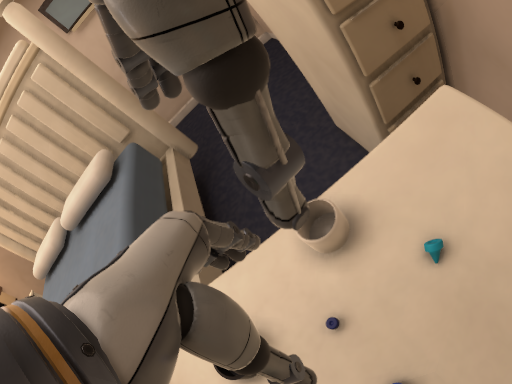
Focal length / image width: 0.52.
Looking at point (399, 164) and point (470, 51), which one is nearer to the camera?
point (399, 164)

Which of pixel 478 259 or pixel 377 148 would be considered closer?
pixel 478 259

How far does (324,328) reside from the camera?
0.309 meters

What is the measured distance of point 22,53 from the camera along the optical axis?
1.062m

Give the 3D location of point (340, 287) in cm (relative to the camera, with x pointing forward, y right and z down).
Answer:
(32.5, 11.2, 12.7)

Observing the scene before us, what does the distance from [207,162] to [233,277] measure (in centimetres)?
182.3

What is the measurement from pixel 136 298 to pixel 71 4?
124.20 inches

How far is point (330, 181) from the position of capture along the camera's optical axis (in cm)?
134.8

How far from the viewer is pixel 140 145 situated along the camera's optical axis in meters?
1.826

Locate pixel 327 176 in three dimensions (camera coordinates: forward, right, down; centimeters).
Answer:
(137.6, 38.0, -8.2)

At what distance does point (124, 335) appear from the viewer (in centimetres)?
6.0

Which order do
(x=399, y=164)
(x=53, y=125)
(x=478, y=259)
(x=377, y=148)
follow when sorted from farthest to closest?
1. (x=53, y=125)
2. (x=377, y=148)
3. (x=399, y=164)
4. (x=478, y=259)

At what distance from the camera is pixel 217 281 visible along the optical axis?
1.516 feet

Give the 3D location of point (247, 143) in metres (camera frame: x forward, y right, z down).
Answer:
(0.072, -0.002, -0.013)

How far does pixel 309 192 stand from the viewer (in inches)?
55.08

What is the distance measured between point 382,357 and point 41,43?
1994 millimetres

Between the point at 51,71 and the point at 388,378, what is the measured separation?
2.037 m

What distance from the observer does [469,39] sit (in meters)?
0.590

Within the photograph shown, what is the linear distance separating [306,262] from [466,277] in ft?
0.737

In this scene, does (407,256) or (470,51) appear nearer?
(407,256)

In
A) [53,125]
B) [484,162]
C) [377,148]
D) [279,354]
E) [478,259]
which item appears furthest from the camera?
[53,125]

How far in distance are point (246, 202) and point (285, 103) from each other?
83.3cm

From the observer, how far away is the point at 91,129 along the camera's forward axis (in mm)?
1601
